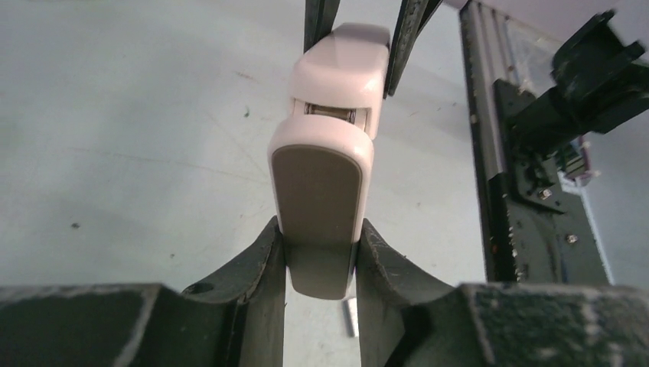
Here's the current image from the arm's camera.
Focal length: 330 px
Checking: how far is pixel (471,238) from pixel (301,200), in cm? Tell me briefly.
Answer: As the crow flies, pixel (471,238) to pixel (301,200) is 26.7 cm.
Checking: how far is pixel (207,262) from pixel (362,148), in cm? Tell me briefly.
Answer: As the crow flies, pixel (207,262) to pixel (362,148) is 18.2 cm.
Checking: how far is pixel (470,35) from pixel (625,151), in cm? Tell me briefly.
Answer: As the crow flies, pixel (470,35) to pixel (625,151) is 29.4 cm.
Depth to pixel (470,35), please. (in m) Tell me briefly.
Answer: The distance from the camera to pixel (470,35) is 0.534 m.
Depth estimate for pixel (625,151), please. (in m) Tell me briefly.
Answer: From the lens, pixel (625,151) is about 0.494 m away.
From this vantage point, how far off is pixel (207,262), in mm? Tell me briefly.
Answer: The distance between the lens and pixel (207,262) is 229 mm.
